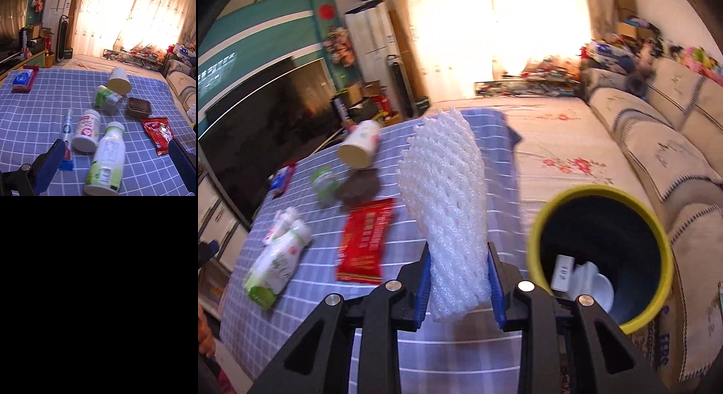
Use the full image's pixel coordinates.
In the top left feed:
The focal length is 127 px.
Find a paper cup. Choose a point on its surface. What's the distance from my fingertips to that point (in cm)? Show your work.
Where the fingertips would meet: at (115, 138), depth ≈ 13.1 cm
Paper cup: at (119, 81), depth ≈ 38.4 cm
Forward = object depth - fingertip depth = 38.4 - 13.1 = 25.3 cm
Right of the fingertips ≈ 1.3 cm
Down from the fingertips ≈ -10.9 cm
Straight-line distance = √(forward² + right² + down²) = √(25.3² + 1.3² + (-10.9)²) = 27.6 cm
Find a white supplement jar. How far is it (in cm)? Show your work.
Pixel: (87, 130)
Opposite edges: (76, 127), (99, 134)
Size in the image = √((99 - 76)² + (134 - 127)²) = 24 px
True size ≈ 4.3 cm
Depth = focal length · true size / size in the image = 127 · 4.3 / 24 = 22.8 cm
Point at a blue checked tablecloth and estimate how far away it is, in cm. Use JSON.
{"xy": [23, 122], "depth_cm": 23.8}
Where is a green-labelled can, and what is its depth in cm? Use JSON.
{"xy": [108, 99], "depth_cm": 31.8}
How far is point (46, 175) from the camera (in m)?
0.07
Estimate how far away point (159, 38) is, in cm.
246.9
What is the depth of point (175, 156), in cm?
9.2
